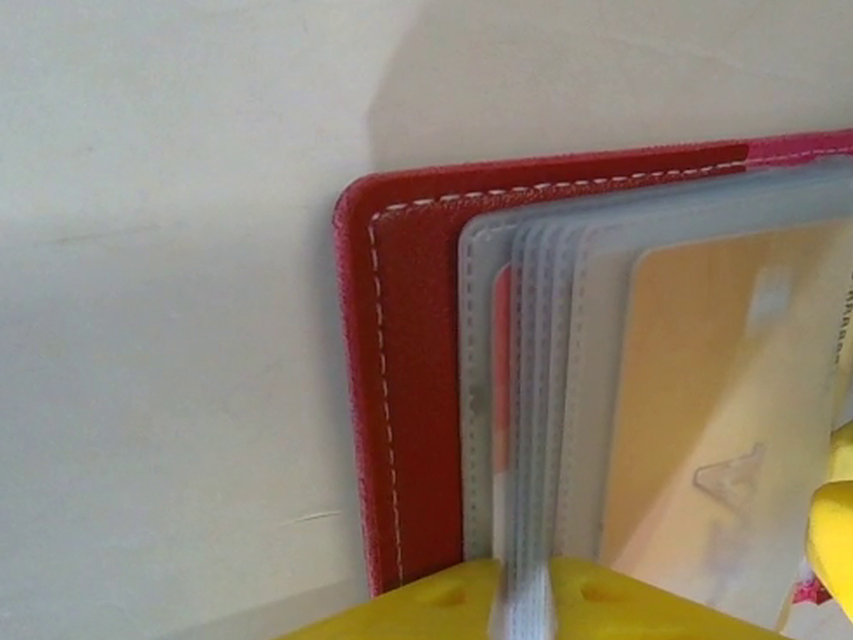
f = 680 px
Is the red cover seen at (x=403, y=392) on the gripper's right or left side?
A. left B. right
A.
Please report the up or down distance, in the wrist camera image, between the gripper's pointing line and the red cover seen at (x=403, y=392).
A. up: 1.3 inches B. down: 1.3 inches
A.
